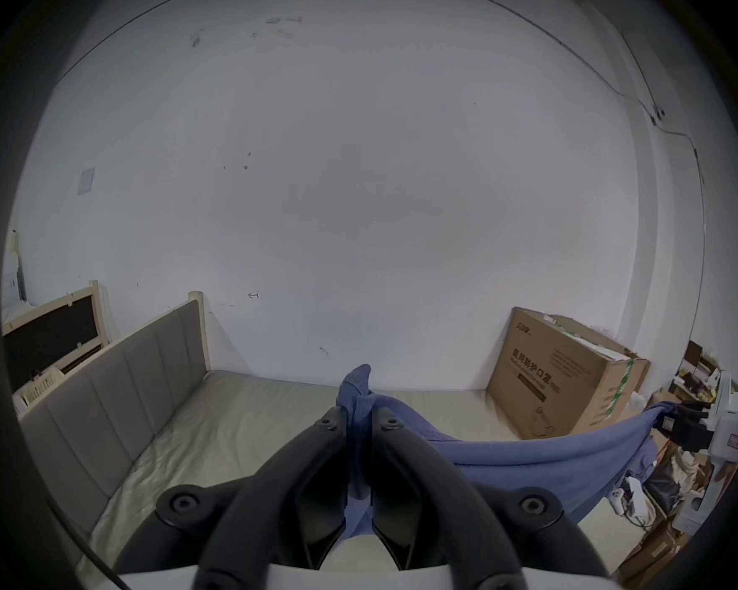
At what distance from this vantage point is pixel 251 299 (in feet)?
3.15

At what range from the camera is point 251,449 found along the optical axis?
0.61 meters

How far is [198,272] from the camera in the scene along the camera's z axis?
0.90 m

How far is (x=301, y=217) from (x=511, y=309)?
1.10 meters

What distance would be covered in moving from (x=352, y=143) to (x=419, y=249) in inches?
20.55

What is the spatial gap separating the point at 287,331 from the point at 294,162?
724 mm

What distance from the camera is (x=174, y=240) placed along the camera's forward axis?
2.782 ft

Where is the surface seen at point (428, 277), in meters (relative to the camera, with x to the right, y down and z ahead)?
(0.257, -0.077, 1.014)

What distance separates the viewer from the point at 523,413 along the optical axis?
87.2 centimetres

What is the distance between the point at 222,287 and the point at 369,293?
2.164 feet

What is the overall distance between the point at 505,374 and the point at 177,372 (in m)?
1.52

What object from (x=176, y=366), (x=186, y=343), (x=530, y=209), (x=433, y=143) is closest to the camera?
(x=176, y=366)

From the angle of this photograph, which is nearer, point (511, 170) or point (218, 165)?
point (218, 165)

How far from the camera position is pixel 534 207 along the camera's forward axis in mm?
968

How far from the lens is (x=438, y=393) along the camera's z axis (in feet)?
3.68

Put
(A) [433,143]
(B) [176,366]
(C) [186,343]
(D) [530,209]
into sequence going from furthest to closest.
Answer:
1. (D) [530,209]
2. (A) [433,143]
3. (C) [186,343]
4. (B) [176,366]

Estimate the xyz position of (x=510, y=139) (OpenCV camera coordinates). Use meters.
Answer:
(0.696, -0.762, 0.873)

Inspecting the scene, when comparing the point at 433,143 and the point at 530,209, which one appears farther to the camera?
the point at 530,209

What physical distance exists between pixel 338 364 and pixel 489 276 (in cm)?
82.7

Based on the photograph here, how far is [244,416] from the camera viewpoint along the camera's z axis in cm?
74.8

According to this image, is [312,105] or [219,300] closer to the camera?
[312,105]

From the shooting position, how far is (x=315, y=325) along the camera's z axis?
3.340ft

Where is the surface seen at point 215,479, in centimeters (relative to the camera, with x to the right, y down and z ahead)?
(-44.5, 53.6, 45.3)
